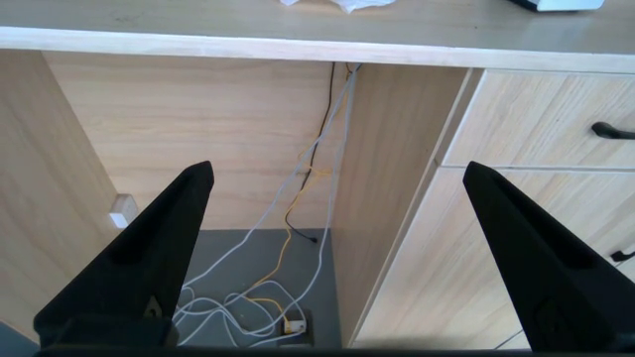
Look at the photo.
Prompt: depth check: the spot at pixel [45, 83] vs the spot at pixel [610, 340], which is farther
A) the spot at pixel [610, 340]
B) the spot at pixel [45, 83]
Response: B

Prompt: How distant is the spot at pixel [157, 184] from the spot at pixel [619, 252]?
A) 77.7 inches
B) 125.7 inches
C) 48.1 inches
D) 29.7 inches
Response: C

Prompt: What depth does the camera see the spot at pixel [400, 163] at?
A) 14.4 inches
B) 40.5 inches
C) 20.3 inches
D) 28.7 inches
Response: C

